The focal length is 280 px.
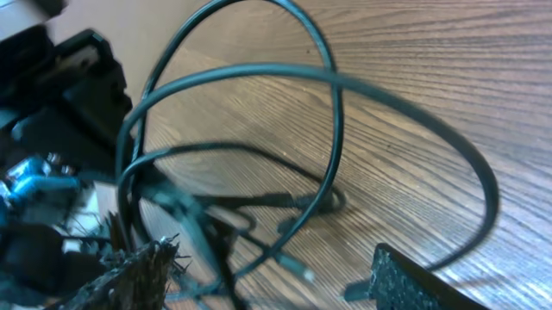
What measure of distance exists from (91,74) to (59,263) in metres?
0.321

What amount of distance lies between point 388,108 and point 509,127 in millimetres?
93

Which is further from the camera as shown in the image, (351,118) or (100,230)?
(100,230)

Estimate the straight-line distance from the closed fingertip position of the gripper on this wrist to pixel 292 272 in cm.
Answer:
17.8

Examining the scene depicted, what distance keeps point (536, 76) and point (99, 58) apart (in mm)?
302

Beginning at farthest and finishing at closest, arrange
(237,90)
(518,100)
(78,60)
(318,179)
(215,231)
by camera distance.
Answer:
(237,90) → (318,179) → (518,100) → (78,60) → (215,231)

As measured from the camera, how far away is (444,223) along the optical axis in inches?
7.74

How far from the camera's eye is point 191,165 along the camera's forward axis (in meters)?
0.453

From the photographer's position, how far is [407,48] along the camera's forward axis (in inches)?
11.02

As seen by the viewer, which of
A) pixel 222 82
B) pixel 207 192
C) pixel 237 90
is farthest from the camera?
pixel 222 82

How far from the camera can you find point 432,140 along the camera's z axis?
22.6 centimetres

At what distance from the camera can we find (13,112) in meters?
0.142

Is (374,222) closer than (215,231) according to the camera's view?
No

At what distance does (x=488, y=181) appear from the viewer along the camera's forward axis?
0.190m

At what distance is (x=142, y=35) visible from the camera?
84.8cm

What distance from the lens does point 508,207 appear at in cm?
17.8

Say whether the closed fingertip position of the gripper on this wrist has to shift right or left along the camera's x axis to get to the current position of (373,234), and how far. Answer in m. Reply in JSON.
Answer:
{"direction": "right", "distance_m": 0.080}

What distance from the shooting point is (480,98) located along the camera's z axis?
0.216 m

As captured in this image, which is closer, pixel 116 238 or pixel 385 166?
pixel 385 166

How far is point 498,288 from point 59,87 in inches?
10.96

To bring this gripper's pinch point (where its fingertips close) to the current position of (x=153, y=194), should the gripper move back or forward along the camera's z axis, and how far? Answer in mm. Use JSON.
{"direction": "forward", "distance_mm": 71}

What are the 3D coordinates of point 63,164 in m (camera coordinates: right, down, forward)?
(-0.129, 0.007, 0.169)

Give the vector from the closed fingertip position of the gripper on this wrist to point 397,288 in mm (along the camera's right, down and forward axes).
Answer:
(34, 2, -18)

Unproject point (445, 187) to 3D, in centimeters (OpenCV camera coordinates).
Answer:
(12.7, 2.5, 20.6)

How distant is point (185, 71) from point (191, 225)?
58.4 centimetres

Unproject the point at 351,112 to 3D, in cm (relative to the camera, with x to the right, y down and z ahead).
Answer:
(8.1, -4.3, 29.1)

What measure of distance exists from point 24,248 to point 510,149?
49.9 cm
